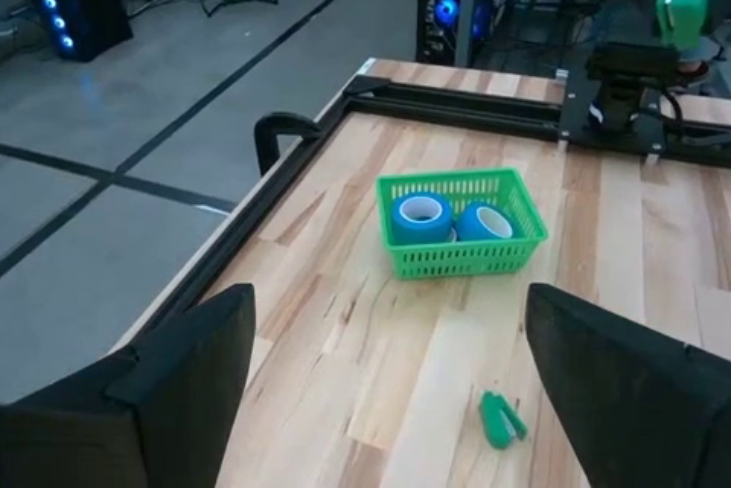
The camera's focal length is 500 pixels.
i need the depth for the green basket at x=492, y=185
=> 538 millimetres
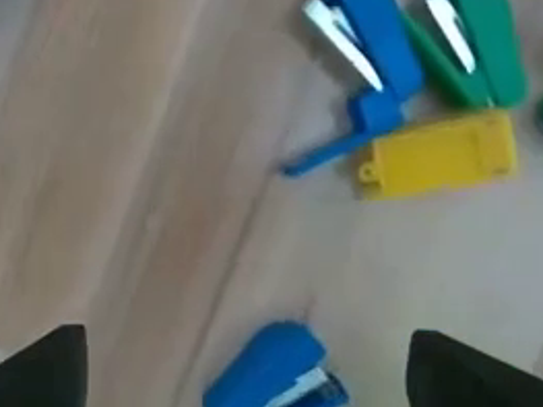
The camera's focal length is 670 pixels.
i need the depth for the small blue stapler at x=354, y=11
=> 169 millimetres
